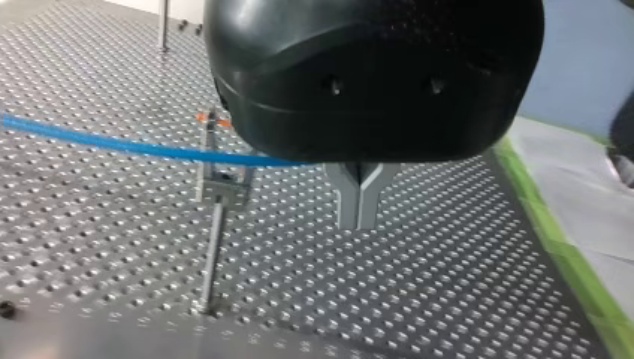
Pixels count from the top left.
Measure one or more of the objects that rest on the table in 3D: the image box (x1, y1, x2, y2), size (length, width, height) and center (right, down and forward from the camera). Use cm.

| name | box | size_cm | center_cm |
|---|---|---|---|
| metal post | [200, 197, 226, 314] | [1.1, 0.8, 10.3] | [-7.4, 5.9, 32.3] |

